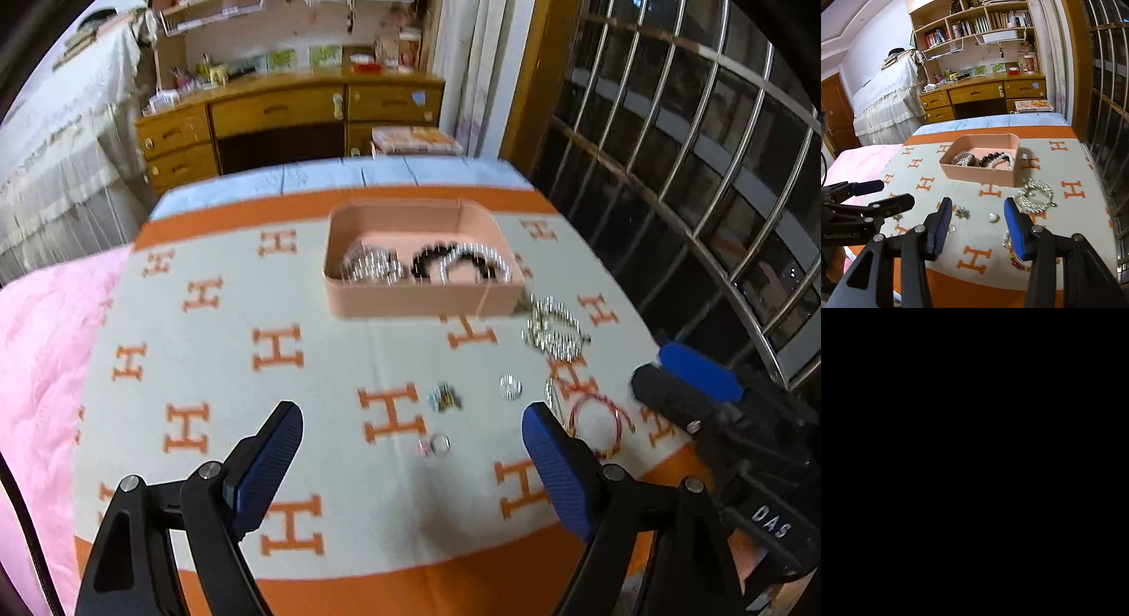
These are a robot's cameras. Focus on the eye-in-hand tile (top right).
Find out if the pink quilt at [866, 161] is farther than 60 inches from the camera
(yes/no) no
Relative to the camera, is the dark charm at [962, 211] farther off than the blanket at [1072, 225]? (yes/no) yes
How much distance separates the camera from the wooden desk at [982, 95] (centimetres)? 115.2 centimetres or so.
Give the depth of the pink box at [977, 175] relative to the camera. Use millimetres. It's 301 millimetres away.
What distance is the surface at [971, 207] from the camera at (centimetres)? Approximately 26.7 centimetres.
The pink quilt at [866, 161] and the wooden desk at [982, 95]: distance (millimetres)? Around 1084 millimetres.
